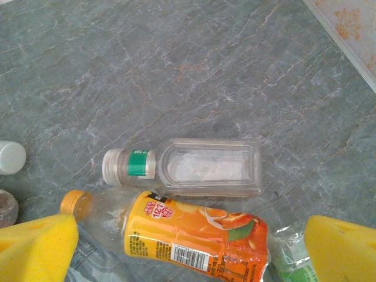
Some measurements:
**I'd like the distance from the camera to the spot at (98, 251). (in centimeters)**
22.3cm.

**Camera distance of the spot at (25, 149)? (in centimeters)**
30.6cm.

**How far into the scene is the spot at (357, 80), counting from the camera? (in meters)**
0.292m.

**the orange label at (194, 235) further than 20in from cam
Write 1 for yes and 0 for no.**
0

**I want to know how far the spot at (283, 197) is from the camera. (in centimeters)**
25.7cm.

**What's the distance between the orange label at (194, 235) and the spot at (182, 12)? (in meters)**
0.322m.

